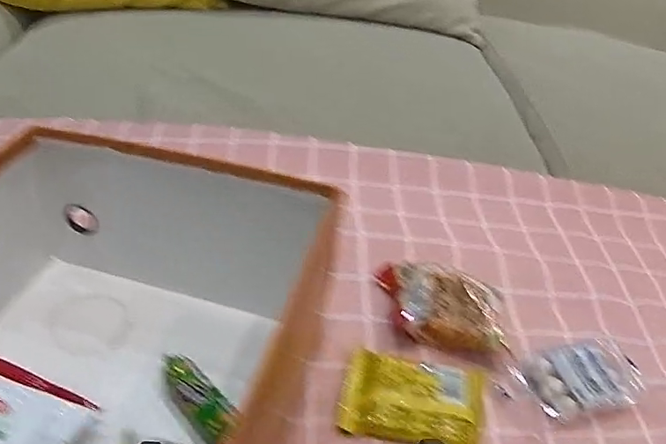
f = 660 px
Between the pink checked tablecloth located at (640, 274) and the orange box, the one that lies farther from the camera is the pink checked tablecloth.
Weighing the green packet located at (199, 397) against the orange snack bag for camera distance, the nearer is the green packet.
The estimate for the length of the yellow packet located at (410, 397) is 3.5 inches.
